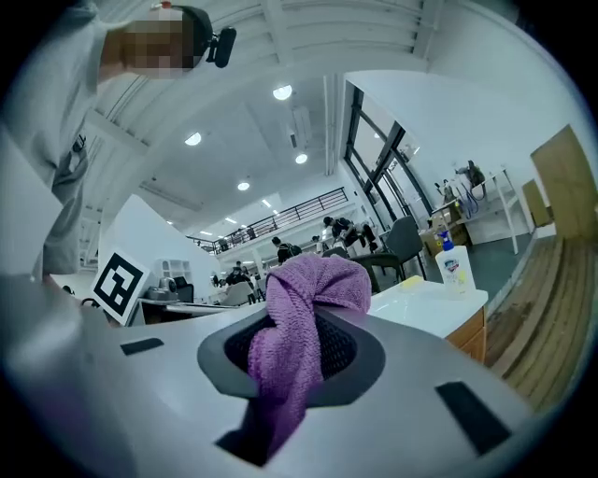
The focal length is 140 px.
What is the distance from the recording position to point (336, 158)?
5461 mm

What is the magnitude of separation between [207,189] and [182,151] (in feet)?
5.148

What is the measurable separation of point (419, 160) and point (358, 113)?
2.377 metres

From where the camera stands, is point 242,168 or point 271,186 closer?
point 242,168

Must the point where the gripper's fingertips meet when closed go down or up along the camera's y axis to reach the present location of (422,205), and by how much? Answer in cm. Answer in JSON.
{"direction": "up", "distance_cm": 72.8}

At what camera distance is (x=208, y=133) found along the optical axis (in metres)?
2.989

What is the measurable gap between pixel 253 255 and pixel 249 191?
2700 mm

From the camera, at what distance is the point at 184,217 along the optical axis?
4776mm

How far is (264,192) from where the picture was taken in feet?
19.373

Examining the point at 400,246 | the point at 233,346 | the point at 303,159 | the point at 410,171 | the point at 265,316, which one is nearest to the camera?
the point at 233,346

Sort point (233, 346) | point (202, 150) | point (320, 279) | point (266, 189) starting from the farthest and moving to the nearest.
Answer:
point (266, 189)
point (202, 150)
point (320, 279)
point (233, 346)

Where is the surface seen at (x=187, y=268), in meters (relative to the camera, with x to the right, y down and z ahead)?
(-3.236, 1.021, 3.505)

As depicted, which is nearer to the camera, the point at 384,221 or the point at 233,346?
the point at 233,346

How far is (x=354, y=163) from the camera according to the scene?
5.213 metres

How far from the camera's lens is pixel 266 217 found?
6.627 metres

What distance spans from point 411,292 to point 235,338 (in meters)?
0.632

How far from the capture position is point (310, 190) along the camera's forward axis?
6.362m

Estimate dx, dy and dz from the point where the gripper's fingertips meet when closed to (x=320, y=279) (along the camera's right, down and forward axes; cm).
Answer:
(2.5, -2.0, -0.8)

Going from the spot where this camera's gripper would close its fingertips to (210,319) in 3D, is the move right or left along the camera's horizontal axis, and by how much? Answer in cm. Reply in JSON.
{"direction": "left", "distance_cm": 3.9}

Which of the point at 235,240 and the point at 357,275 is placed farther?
the point at 235,240

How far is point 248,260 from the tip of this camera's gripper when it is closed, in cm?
629.0

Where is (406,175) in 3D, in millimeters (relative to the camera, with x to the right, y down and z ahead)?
(2676, -1435, 2755)

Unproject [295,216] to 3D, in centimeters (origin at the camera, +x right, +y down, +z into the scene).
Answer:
(-3.9, -82.0, 635.2)

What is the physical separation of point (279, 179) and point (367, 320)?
20.011ft

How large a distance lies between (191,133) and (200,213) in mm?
3175

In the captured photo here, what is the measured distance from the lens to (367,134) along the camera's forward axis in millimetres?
3526

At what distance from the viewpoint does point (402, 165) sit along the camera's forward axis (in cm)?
275.2
